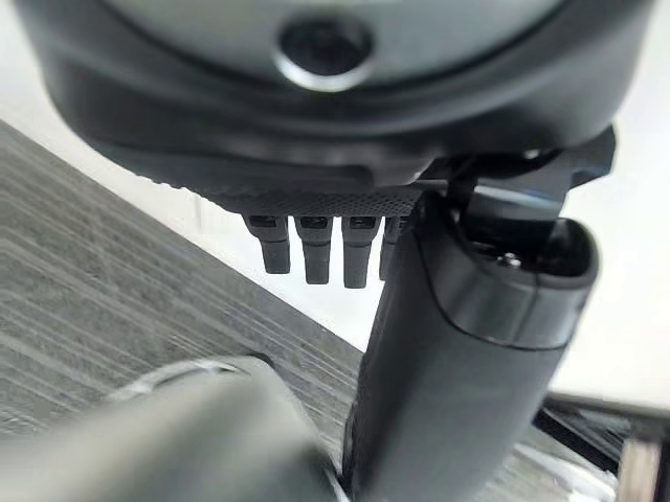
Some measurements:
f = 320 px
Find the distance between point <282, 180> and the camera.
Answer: 7 cm
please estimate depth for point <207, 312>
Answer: 54 cm
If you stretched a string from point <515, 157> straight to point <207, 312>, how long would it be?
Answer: 57 cm
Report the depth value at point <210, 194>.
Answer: 8 cm
